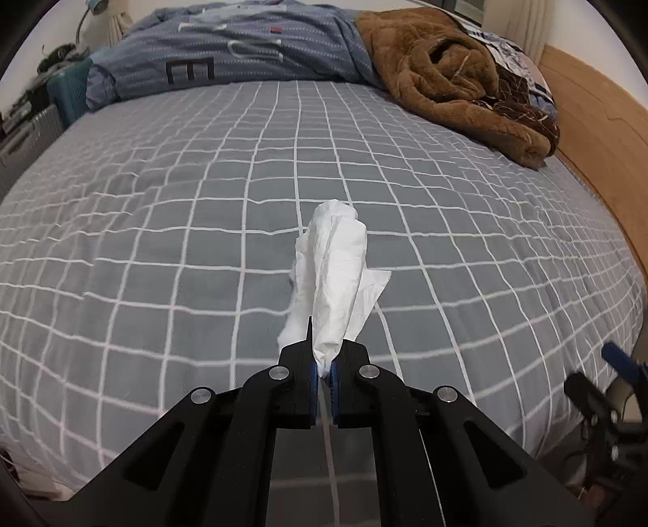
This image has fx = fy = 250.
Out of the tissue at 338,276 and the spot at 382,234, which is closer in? the tissue at 338,276
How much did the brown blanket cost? Can't tell from the photo.
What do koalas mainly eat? Koalas mainly eat eucalyptus leaves.
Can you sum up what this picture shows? A black gripper holds a crumpled white tissue above a bed with a grey and white grid-patterned cover, with a bundled blue-grey cover and a brown blanket at the far end.
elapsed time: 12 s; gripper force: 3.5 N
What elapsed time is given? 12 s
